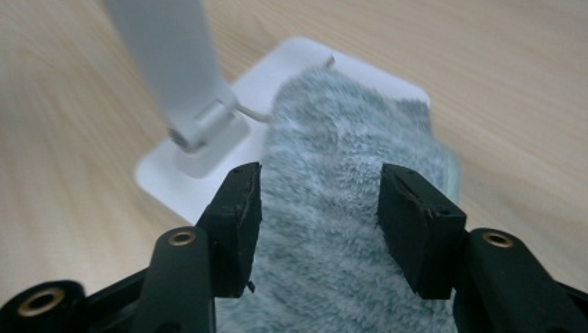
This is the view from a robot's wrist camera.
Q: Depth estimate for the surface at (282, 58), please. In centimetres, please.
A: 22.9 cm
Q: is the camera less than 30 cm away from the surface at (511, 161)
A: yes
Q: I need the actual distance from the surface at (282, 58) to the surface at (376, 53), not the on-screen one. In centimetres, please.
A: 9.1 cm
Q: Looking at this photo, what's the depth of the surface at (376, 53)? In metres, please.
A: 0.264 m
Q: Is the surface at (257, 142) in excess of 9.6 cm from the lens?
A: yes
